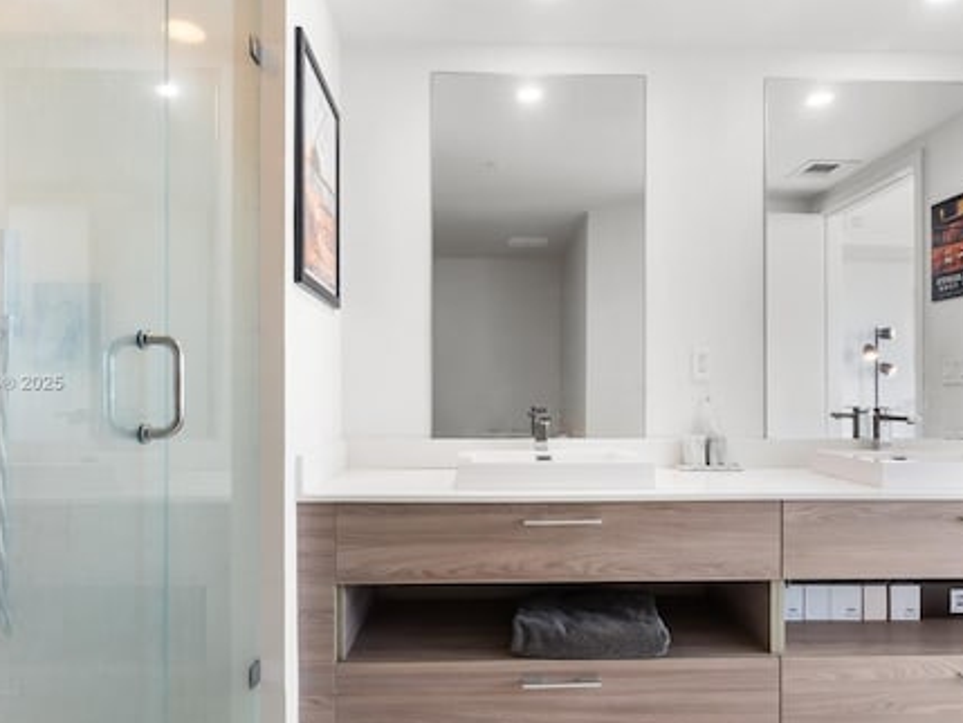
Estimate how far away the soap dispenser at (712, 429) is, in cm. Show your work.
Endpoints: (710, 396), (714, 468)
True size ≈ 23.6 cm
Size in pixels = √((714 − 710)² + (468 − 396)²) = 72 px
Focal length ≈ 760 px
Depth = focal length × true size ÷ size in pixels = 760 × 23.6 ÷ 72 = 249.1 cm
